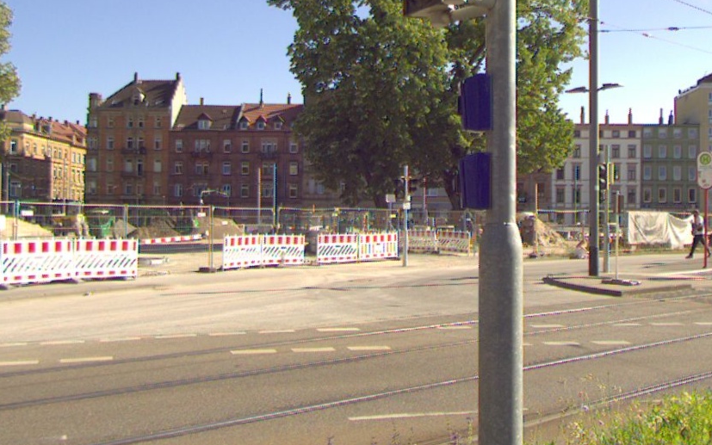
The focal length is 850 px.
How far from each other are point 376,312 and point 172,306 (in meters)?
3.41

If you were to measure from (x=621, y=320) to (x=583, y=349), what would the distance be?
9.96 feet

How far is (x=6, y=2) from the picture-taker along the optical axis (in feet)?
142

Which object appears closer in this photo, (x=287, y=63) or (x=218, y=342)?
(x=218, y=342)

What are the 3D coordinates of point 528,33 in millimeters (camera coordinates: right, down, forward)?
(11552, -12187, 56250)

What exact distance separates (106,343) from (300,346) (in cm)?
233

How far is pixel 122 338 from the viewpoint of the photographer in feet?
34.2

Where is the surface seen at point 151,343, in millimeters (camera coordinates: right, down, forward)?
(-2395, 1357, 10072)

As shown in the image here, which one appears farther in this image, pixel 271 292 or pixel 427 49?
pixel 427 49

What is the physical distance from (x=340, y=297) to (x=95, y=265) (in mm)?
9623

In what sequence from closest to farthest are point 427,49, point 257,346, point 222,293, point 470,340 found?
point 257,346
point 470,340
point 222,293
point 427,49

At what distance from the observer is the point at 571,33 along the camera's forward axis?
5558 centimetres

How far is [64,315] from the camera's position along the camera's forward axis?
1279 centimetres

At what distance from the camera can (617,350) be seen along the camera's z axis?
9.34 m

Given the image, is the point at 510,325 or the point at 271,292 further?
the point at 271,292

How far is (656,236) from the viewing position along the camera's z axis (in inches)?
1712

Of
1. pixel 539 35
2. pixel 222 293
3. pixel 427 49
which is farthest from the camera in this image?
pixel 539 35

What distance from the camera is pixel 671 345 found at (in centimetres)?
996

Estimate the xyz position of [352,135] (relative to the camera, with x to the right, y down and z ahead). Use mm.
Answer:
(-179, -5022, 51024)

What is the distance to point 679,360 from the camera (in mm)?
8891

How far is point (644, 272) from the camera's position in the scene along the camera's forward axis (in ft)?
71.6

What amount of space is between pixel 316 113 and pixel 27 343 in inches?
1745

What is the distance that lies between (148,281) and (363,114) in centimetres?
3161
